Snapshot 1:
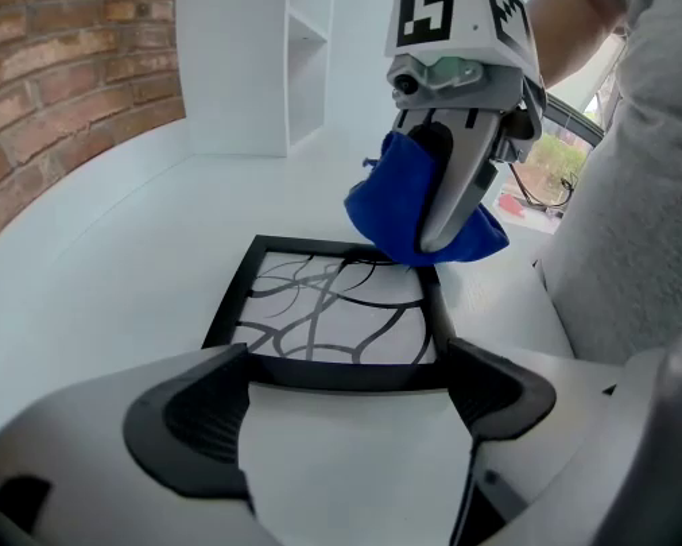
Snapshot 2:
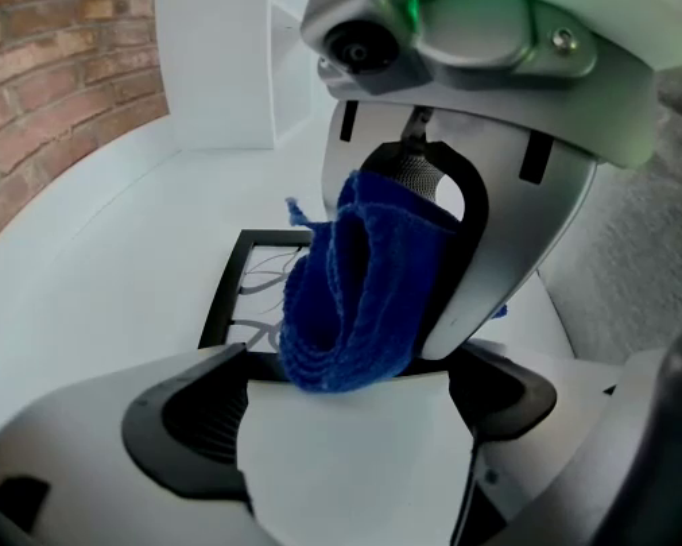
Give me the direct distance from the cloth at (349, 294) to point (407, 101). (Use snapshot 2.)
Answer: 7.7 centimetres
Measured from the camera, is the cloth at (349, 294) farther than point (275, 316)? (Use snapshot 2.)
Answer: no
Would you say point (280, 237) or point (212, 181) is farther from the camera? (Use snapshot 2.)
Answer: point (212, 181)
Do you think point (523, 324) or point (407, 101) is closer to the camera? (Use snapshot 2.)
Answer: point (407, 101)
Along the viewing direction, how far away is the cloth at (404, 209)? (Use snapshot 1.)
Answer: 11.9 centimetres
